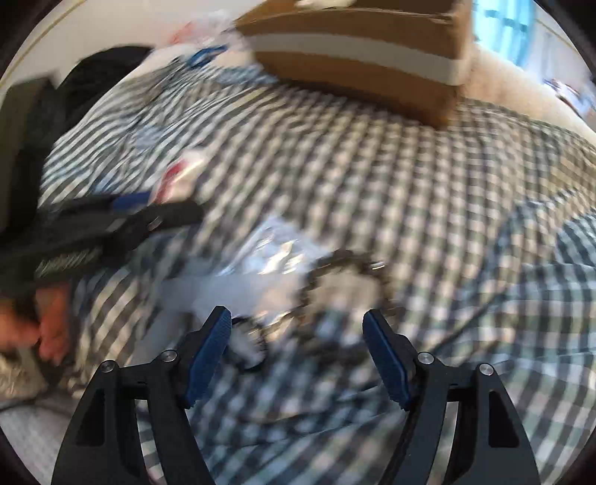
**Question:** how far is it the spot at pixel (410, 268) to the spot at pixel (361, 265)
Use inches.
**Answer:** The distance is about 1.5 in.

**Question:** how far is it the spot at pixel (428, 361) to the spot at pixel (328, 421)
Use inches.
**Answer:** The distance is about 4.1 in.

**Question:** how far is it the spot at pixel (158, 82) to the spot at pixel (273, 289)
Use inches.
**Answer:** The distance is about 16.7 in.

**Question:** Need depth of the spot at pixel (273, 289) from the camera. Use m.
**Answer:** Estimated at 0.171 m.

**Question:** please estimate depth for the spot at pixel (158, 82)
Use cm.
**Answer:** Estimated at 27.5 cm.

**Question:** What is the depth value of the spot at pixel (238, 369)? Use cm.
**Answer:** Roughly 14.2 cm from the viewpoint.

